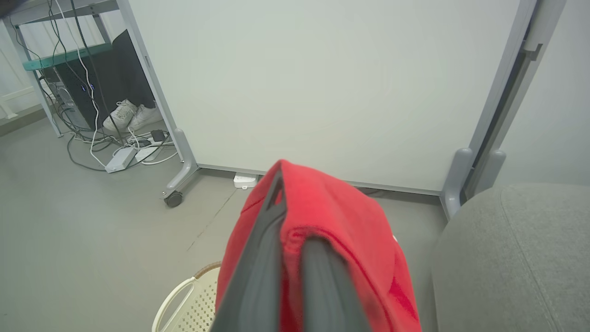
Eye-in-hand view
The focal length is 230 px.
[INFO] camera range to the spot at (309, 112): 67 centimeters
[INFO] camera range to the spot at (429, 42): 49 centimeters
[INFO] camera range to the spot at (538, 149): 54 centimeters
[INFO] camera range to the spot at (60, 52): 124 centimeters
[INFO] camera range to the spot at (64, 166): 122 centimeters
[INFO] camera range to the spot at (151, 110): 158 centimeters
